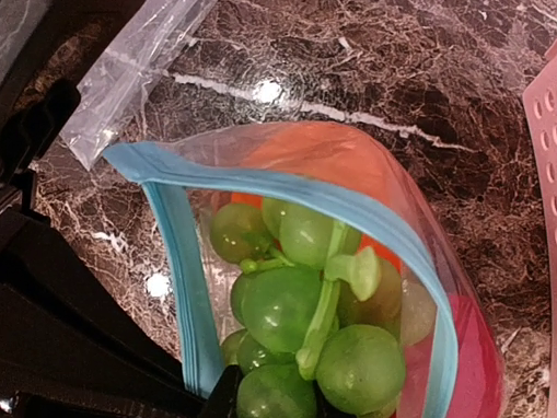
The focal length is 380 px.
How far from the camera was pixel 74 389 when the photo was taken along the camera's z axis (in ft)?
0.22

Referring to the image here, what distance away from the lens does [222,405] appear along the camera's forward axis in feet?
0.24

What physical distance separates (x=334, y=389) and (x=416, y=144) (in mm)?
140

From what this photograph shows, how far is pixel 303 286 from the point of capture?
0.08 metres

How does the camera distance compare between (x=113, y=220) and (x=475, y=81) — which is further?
(x=113, y=220)

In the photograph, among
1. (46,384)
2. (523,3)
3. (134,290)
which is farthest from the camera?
(134,290)

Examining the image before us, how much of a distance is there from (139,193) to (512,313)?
223mm

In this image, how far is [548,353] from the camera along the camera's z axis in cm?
15.6

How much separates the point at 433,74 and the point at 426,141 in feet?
0.12

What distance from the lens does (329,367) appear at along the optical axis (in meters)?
0.07

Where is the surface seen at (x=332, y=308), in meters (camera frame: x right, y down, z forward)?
(0.011, 0.021, 0.077)

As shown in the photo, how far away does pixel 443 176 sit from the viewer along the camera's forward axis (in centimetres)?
17.3

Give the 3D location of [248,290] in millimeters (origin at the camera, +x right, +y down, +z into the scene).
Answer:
(-7, 19, 84)

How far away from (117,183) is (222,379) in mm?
176

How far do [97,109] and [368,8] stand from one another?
181 mm

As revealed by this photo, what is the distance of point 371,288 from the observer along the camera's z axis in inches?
3.00

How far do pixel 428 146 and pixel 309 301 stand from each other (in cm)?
12.8

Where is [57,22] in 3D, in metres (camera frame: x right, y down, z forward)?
(-0.029, -0.024, 0.039)

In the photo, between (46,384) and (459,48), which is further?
(459,48)

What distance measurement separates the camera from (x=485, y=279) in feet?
0.55

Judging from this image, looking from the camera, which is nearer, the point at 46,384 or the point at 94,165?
the point at 46,384

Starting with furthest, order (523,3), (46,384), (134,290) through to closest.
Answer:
(134,290), (523,3), (46,384)

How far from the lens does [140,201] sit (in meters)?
0.22
